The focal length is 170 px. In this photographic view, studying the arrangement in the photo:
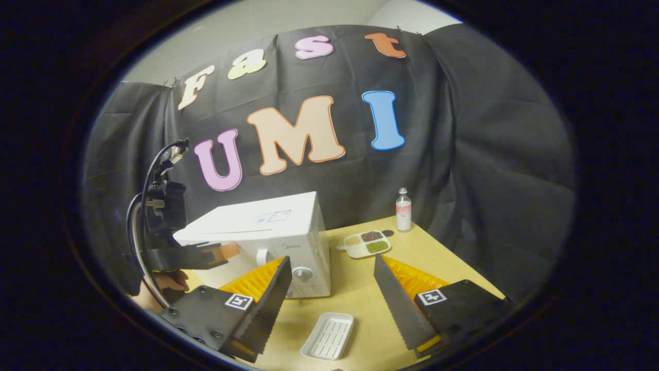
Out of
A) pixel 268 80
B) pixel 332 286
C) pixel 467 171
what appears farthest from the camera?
pixel 467 171

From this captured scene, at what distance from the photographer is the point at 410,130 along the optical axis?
2.036ft

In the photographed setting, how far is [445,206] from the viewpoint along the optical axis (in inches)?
29.09

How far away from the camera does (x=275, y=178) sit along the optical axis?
2.157 ft

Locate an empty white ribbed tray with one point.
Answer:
(328, 336)

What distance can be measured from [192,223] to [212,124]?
52.3 cm

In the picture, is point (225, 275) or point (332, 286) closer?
point (225, 275)

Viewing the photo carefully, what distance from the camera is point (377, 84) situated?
0.550 meters

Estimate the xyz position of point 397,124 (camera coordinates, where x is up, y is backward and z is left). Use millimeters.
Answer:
(307, -610, -285)

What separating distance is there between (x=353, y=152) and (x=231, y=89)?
2.226 ft

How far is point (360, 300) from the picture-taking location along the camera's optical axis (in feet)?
1.058

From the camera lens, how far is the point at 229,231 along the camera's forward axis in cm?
32.4

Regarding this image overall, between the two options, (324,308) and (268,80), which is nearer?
(324,308)

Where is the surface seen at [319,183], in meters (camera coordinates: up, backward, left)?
(0.025, -0.671, 0.041)

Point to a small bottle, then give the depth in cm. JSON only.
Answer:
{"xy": [404, 208], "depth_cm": 56.3}

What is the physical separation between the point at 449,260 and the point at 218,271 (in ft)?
2.172

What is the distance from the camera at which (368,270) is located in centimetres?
43.4

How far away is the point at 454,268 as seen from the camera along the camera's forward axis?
12.78 inches

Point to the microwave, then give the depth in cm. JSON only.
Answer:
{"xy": [268, 229], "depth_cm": 31.3}

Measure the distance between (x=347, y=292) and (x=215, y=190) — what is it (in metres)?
0.749
